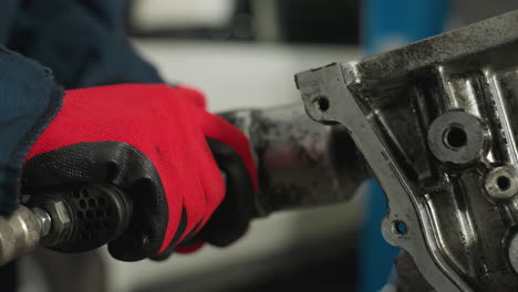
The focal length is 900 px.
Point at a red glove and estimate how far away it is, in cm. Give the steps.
Pixel: (147, 162)
Opposite edges: (48, 128), (251, 197)
Apparent span = √((251 - 48)² + (197 - 128)²) = 214 px
Real span ≈ 14.0 cm
Depth = focal length · real span / apparent span = 900 · 14.0 / 214 = 58.9 cm
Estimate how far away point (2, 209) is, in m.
0.513
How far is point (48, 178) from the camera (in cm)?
55.9
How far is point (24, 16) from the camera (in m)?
0.845
